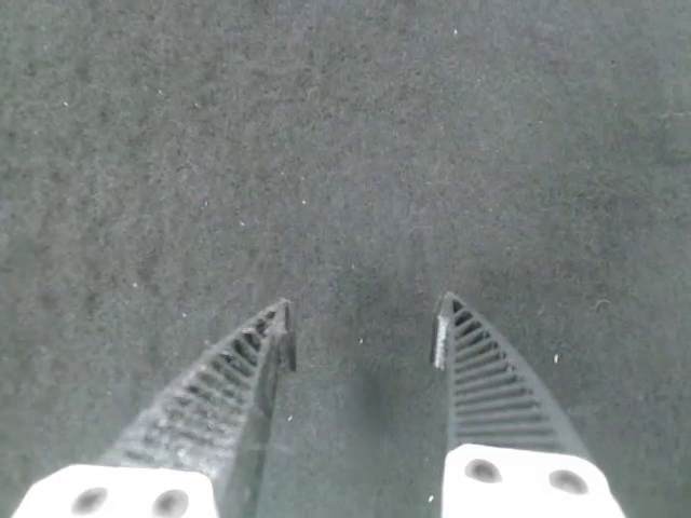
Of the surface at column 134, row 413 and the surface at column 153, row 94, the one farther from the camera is the surface at column 153, row 94.
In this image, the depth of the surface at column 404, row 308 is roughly 15.5 cm.
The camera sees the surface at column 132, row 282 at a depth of 15.5 cm.
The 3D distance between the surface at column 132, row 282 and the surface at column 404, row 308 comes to 8.6 cm.
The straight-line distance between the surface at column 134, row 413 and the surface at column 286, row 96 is 11.3 cm.
